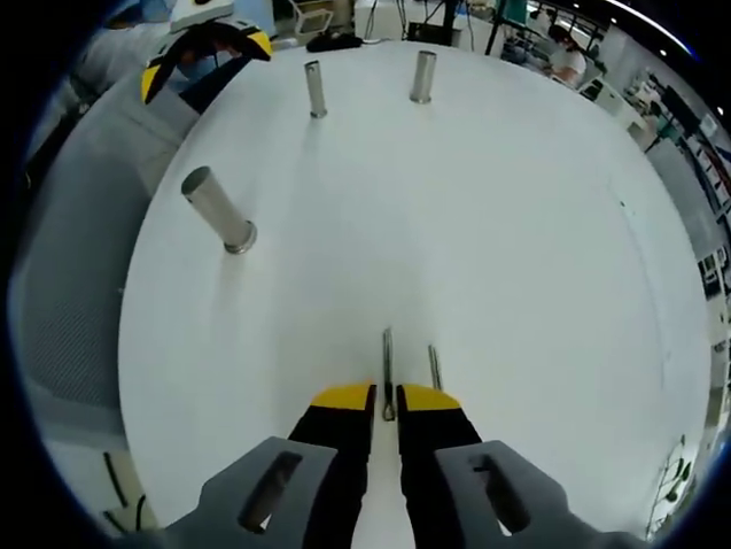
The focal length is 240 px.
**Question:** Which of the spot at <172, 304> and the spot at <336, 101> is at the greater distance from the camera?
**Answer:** the spot at <336, 101>

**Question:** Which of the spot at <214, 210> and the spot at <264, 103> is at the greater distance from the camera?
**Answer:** the spot at <264, 103>

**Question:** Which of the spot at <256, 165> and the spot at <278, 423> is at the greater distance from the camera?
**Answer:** the spot at <256, 165>

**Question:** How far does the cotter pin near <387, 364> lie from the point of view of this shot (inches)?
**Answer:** 5.1 inches

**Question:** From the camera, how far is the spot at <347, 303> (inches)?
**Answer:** 5.6 inches

